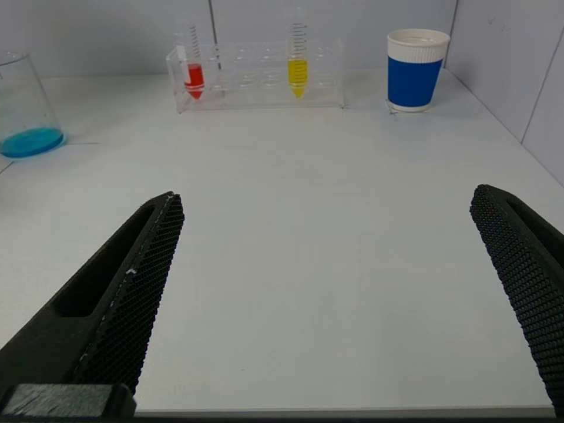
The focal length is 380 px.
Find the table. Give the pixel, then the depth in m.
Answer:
[295,193], 0.377 m

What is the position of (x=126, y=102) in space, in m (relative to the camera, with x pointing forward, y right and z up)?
(0.594, -0.236, 0.166)

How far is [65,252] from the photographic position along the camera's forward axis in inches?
12.89

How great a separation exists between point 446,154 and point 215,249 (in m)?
0.278

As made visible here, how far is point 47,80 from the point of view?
2.279ft

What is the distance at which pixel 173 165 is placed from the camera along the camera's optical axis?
433mm

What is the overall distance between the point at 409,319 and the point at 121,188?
12.10 inches

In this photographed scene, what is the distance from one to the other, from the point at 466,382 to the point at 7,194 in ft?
1.470

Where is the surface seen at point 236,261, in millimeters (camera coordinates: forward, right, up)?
(308, -36, -40)

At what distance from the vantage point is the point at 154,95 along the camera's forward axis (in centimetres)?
61.2

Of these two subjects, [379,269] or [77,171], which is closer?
[379,269]

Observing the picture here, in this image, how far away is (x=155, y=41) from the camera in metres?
0.665

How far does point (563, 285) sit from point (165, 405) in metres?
0.210

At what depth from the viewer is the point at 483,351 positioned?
23.1 cm

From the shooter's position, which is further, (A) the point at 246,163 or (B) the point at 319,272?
(A) the point at 246,163

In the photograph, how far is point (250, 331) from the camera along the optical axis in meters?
0.254

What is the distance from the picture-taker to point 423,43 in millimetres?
454
